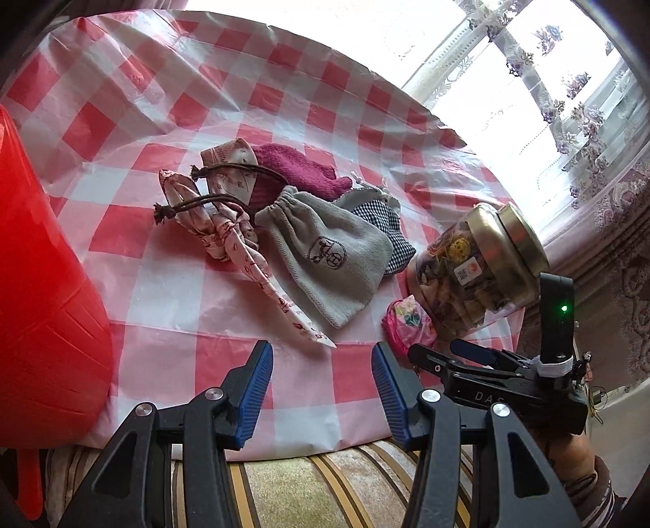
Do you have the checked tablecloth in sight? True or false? True
